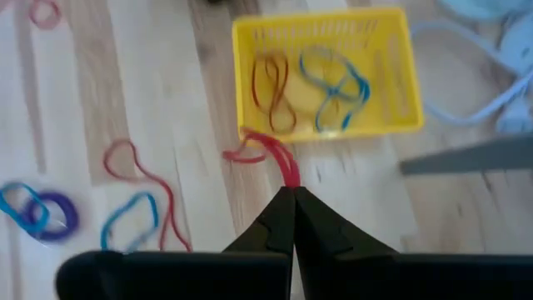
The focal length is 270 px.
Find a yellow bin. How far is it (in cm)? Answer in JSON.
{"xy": [363, 33], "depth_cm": 26.4}
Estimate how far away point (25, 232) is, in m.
0.27
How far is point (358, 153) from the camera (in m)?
0.28
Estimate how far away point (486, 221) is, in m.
0.26
